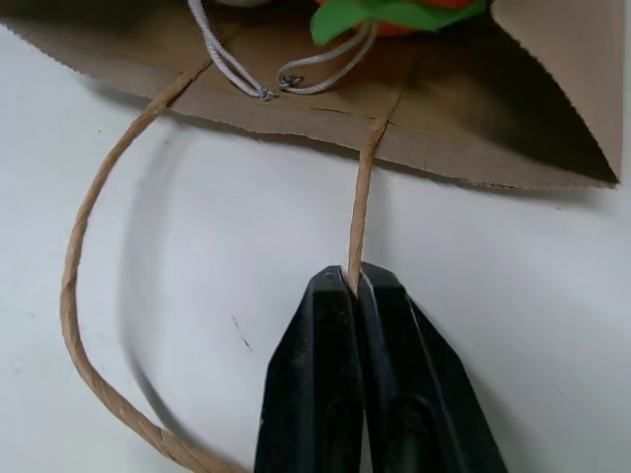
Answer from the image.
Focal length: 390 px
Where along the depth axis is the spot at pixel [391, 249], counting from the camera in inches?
4.4 inches

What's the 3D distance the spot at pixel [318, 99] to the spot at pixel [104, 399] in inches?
4.0 inches

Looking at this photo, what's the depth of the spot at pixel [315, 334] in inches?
2.7 inches

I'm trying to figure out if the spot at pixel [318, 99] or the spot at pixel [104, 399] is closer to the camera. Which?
the spot at pixel [104, 399]

